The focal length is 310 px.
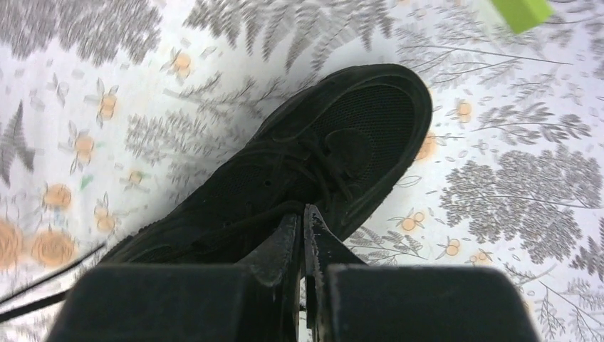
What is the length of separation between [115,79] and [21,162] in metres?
0.09

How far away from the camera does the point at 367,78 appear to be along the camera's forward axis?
0.604ft

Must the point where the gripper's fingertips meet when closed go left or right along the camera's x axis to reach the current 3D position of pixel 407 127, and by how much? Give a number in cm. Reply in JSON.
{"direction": "right", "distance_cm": 6.1}

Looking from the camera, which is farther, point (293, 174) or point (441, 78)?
point (441, 78)

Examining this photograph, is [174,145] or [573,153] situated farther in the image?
[573,153]

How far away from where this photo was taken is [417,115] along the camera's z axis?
0.600 feet

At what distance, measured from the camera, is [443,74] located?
0.25 m

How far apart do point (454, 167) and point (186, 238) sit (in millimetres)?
217

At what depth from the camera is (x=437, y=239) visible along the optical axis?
26.5 centimetres

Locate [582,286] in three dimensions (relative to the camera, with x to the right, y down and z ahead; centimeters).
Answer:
(26.1, 10.5, 28.7)

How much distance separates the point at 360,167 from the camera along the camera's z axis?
6.71 inches

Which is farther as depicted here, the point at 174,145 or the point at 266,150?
the point at 174,145

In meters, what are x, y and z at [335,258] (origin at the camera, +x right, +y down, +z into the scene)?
(0.008, 0.023, 0.084)

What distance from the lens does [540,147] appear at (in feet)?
0.88

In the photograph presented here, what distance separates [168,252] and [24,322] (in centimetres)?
17.5

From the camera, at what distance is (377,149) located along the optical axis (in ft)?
0.58

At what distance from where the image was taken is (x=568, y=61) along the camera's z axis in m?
0.26

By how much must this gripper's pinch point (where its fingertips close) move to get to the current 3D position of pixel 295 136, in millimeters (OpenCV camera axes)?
(-4, -39, 18)

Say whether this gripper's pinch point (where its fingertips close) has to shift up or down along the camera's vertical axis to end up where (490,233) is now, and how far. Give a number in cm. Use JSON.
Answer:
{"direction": "down", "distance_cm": 3.4}

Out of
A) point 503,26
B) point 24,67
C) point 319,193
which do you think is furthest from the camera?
point 503,26

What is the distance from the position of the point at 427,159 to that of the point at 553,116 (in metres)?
0.12

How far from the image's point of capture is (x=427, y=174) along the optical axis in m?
0.26

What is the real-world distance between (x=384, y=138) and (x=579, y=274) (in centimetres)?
26.3

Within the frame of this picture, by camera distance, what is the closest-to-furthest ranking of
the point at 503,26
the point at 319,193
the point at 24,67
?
the point at 319,193
the point at 24,67
the point at 503,26

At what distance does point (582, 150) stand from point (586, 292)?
0.13m

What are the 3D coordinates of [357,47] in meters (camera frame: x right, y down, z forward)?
(0.042, -0.100, 0.241)

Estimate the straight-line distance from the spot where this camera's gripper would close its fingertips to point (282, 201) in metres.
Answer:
0.02
